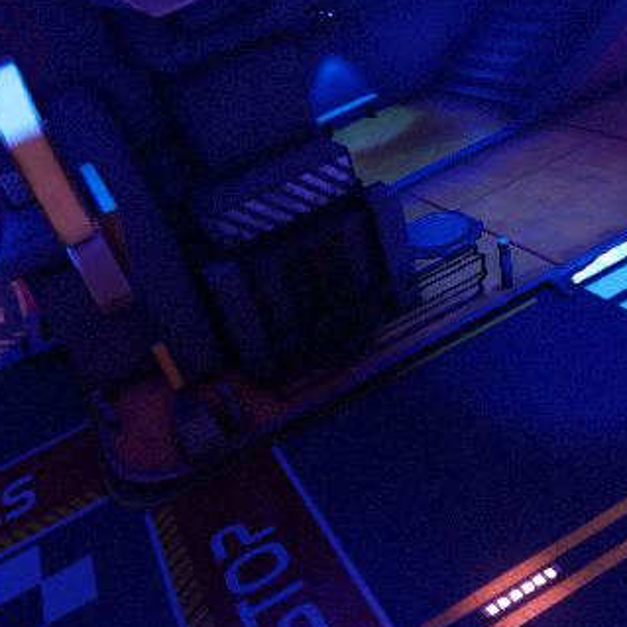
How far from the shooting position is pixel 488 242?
15.0m

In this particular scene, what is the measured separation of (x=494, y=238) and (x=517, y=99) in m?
8.07

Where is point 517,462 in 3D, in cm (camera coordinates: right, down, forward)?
(315, 235, 996)

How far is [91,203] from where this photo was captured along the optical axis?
5470mm

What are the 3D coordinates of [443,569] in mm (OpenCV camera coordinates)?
(1786, 3592, 8804)

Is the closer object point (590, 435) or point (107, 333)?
point (590, 435)

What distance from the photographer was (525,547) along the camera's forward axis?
878cm

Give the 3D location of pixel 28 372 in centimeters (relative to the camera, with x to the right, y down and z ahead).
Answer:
(-766, 160, 1628)

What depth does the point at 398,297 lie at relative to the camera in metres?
13.3

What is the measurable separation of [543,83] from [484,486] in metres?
14.0

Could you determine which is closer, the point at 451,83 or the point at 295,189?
the point at 295,189

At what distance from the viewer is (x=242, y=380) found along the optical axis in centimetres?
1320

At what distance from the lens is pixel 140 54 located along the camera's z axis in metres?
10.1

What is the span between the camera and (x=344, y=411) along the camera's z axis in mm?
11892

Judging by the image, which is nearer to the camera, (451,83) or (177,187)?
(177,187)

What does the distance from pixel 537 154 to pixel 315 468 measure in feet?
38.2

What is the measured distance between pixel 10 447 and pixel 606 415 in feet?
39.9

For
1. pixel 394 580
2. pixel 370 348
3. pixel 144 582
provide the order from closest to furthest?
pixel 394 580 → pixel 144 582 → pixel 370 348

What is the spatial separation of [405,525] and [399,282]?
471cm

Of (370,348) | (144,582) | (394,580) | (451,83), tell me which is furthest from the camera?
(451,83)

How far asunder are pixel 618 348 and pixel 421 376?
340cm

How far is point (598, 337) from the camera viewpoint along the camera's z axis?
463 inches

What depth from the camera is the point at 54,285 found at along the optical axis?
12602 millimetres
